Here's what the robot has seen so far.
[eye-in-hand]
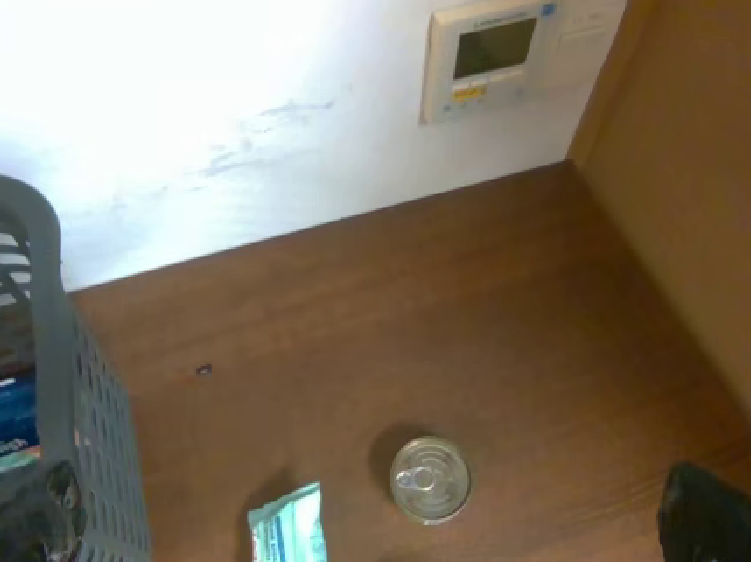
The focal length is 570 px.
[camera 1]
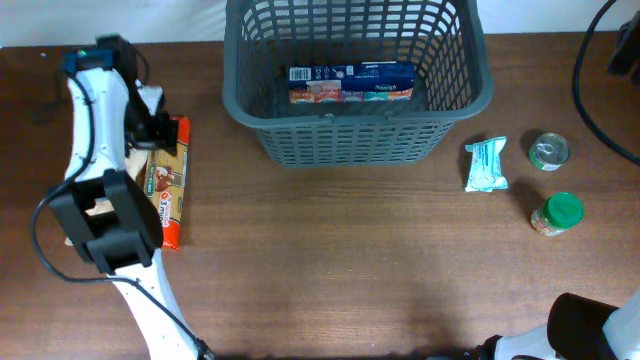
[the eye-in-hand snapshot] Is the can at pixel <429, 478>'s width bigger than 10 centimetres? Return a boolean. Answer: False
